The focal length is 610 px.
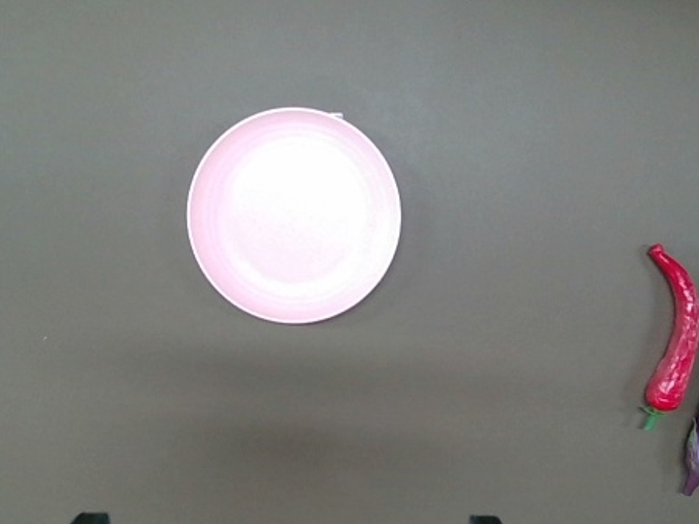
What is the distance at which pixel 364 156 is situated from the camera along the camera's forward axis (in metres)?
0.56

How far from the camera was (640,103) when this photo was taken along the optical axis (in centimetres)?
58.1

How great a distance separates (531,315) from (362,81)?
0.28 m

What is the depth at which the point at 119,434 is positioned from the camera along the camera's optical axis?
594 mm

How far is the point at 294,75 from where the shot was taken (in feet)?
1.90

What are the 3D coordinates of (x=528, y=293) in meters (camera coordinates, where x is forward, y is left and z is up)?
(0.589, -0.172, -0.032)

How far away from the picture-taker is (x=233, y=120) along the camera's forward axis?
58.0 cm

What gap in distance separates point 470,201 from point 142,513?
0.46 m

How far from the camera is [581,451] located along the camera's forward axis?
59.6cm

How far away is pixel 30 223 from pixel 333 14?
1.163 ft

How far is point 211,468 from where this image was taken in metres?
0.60

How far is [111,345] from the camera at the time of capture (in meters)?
0.59

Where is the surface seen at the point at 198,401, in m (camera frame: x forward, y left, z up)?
(0.593, 0.151, -0.140)

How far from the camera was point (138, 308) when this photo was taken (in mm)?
589

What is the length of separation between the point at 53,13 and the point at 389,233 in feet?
1.25

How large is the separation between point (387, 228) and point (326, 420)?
0.20 meters

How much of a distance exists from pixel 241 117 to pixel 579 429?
0.45 metres

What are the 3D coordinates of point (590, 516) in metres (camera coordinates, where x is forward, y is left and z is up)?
(0.599, -0.243, -0.257)
